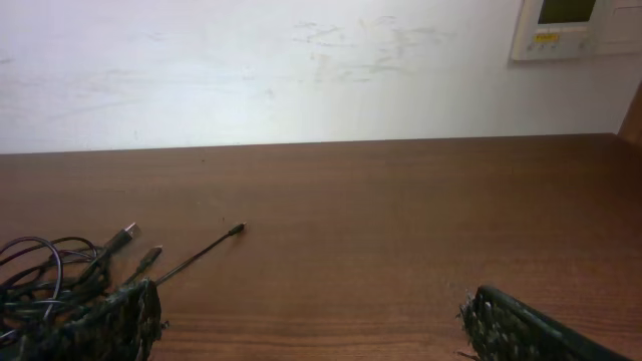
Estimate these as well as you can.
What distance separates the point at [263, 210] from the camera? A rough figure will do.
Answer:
approximately 43 centimetres
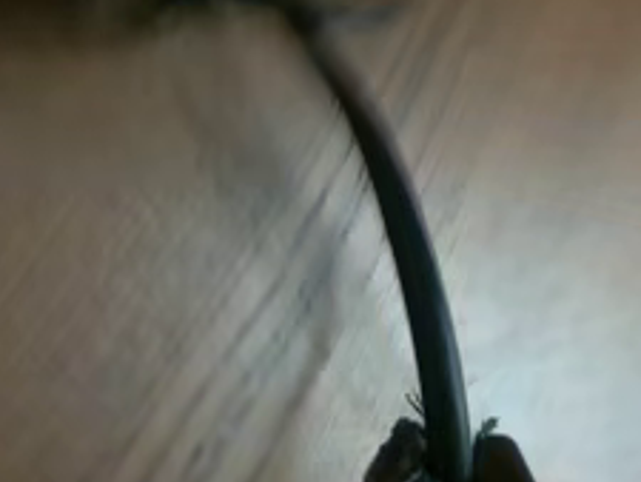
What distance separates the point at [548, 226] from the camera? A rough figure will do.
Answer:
approximately 27 centimetres
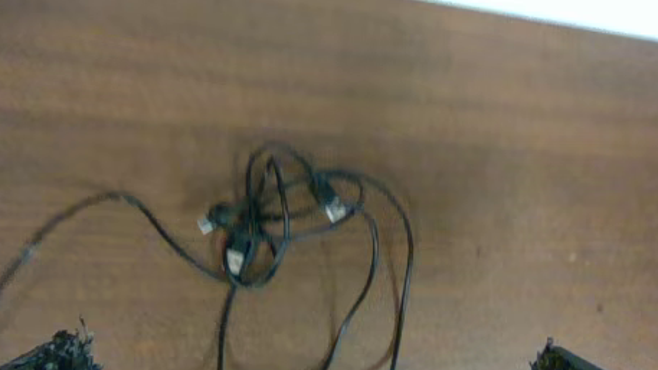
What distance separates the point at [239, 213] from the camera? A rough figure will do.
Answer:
approximately 34 centimetres
